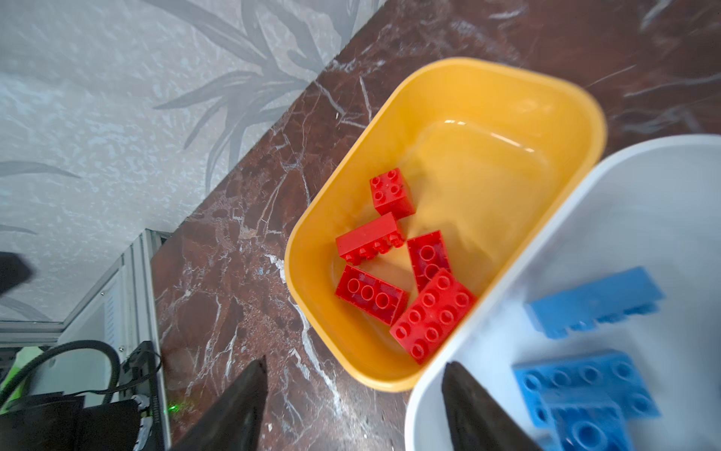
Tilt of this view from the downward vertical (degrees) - 31 deg
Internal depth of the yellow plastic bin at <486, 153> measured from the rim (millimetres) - 63 millimeters
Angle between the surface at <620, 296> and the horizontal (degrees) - 4 deg
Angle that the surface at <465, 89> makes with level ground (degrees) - 83 deg
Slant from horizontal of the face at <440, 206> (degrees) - 1 deg
